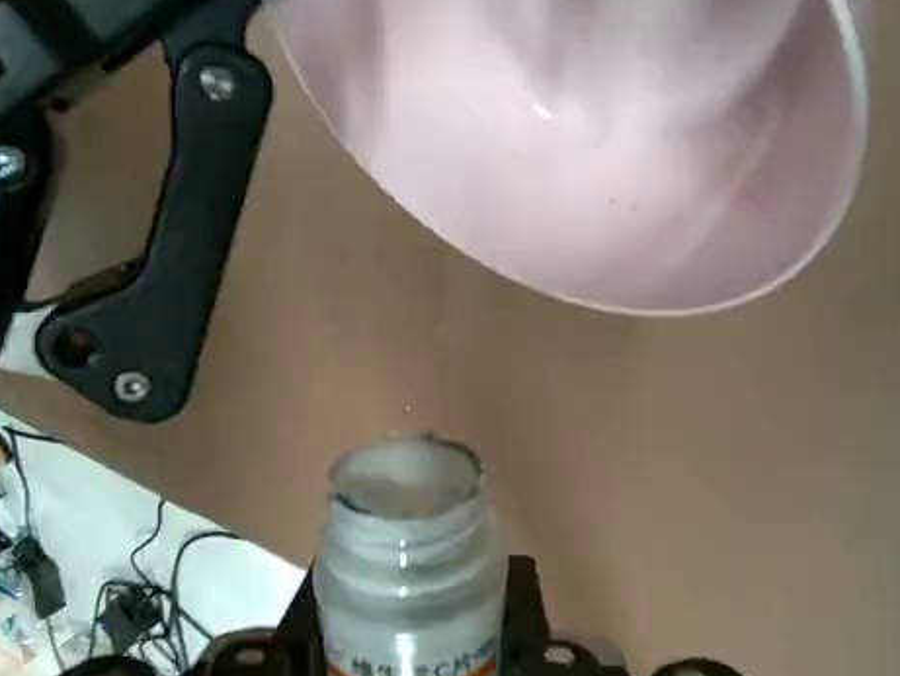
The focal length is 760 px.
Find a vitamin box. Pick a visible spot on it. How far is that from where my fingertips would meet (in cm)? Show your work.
Where the fingertips would meet: at (427, 592), depth ≈ 15.6 cm
Vitamin box: at (410, 600), depth ≈ 11.8 cm
Ahead = object depth - fingertip depth = 11.8 - 15.6 = -3.8 cm
Right of the fingertips ≈ -0.1 cm
Down from the fingertips ≈ -1.1 cm
Total distance = √(ahead² + right² + down²) = √((-3.8)² + (-0.1)² + (-1.1)²) = 4.0 cm
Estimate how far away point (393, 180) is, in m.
0.18
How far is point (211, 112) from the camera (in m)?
0.10
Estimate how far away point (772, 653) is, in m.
0.41
